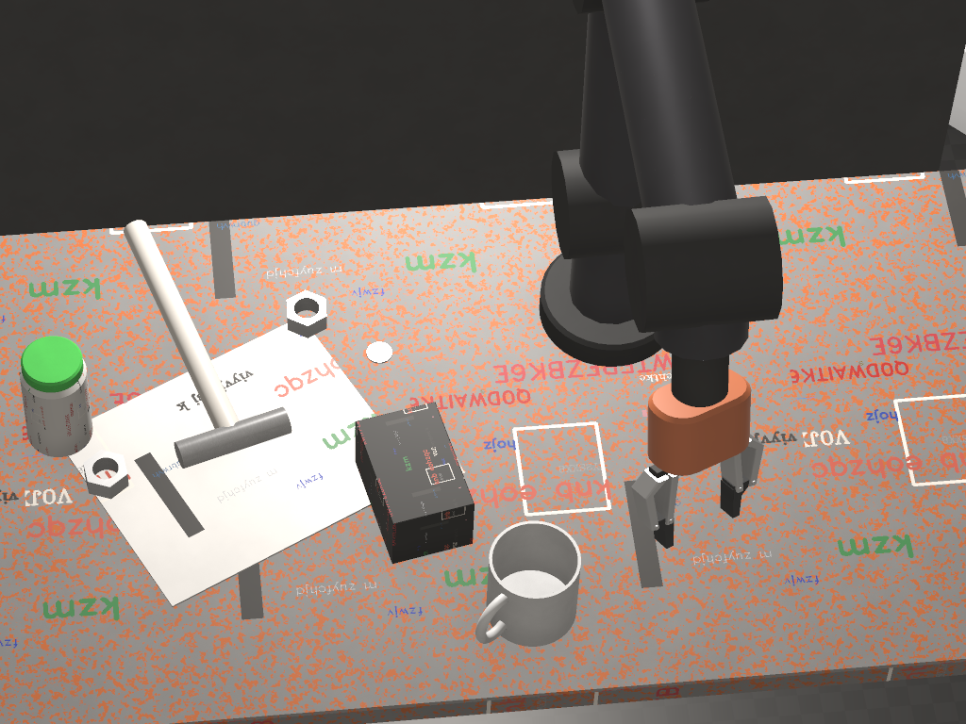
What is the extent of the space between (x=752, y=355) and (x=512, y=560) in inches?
13.97

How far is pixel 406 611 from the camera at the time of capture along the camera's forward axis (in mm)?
3220

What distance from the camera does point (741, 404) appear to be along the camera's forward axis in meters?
2.948

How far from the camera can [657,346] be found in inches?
133.55

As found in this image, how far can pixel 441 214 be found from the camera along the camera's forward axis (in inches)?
137.75

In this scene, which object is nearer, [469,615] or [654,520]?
[654,520]

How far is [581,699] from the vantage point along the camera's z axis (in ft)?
10.448

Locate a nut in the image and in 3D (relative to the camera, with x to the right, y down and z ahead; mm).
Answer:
[305,323], at (-174, -37, 3384)

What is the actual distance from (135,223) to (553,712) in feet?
2.651

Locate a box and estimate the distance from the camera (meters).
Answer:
(414,483), 3.220 meters

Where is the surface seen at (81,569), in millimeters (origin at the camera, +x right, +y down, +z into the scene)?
(-375, 194, 3236)

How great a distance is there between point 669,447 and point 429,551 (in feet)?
1.262

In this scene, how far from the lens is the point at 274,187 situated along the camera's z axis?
155.25 inches

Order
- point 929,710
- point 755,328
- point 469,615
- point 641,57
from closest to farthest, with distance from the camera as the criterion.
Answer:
point 641,57 → point 469,615 → point 755,328 → point 929,710

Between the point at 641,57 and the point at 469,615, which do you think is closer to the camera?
the point at 641,57

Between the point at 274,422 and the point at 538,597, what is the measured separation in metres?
0.341

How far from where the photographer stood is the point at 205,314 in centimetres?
341.6

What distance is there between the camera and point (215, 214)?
3.972m

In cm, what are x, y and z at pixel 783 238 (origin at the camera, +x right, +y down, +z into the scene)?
(30.3, -12.4, 349.3)
